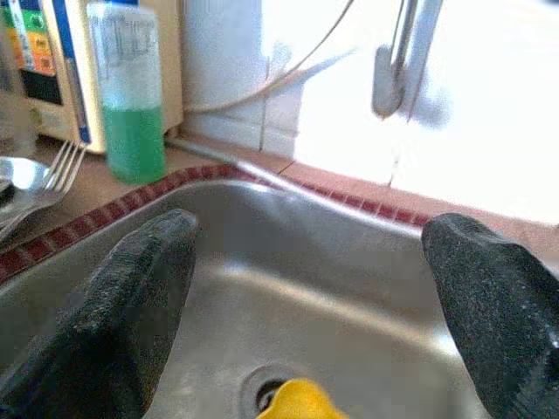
Distance (the surface at (77, 146), the surface at (413, 51)) = 39.5cm.
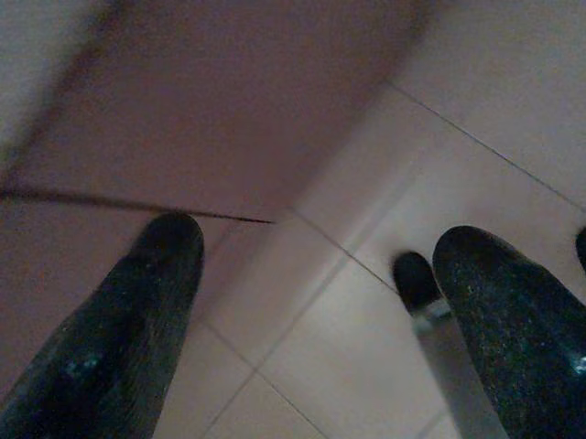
Distance (the surface at (396, 145), the surface at (486, 115)) = 15.3cm.
